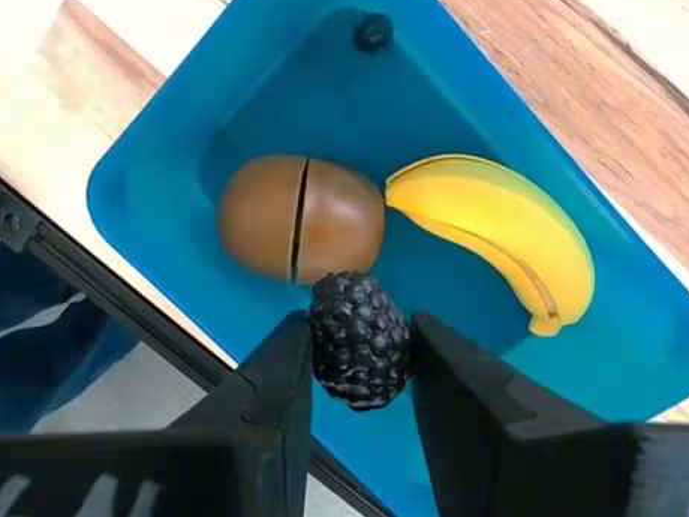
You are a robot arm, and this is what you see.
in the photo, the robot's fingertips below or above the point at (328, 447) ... above
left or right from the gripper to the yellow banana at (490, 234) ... right
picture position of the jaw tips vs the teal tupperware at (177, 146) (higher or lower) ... lower
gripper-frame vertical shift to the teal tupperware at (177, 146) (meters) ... up 0.026
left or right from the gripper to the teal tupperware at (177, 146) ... left
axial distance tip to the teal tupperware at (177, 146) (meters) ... 0.098
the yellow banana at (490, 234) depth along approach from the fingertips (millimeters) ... 76
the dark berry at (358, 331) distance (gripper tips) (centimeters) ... 1.5
